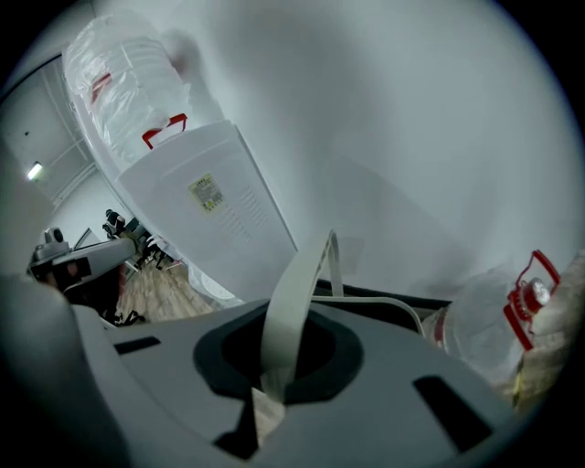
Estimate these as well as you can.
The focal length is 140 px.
Identify the one closer to the camera: the surface at x=393, y=218 or the surface at x=184, y=170.

Of the surface at x=393, y=218 and the surface at x=184, y=170, the one in front from the camera's view is the surface at x=184, y=170.

From where this photo was taken, how far away is the surface at x=222, y=197?

The surface at x=222, y=197 appears at a camera distance of 27.9 cm.

Compute the depth of the surface at x=196, y=259 in camera coordinates.

Judging by eye, the surface at x=196, y=259 is 24.7 cm from the camera.

The surface at x=394, y=196 vs the surface at x=361, y=126: how much deeper into the scene is the first?

Measured from the camera, the surface at x=394, y=196 sits behind the surface at x=361, y=126 by 5.2 cm.

depth from camera for the surface at x=288, y=143

The range from the camera to the surface at x=288, y=143 is 25.5 cm.

Give the 3D distance separating the surface at x=222, y=197 and the surface at x=184, y=170.

In the real scene, the surface at x=222, y=197 and the surface at x=184, y=170 are separated by 9.7 cm, point to point.

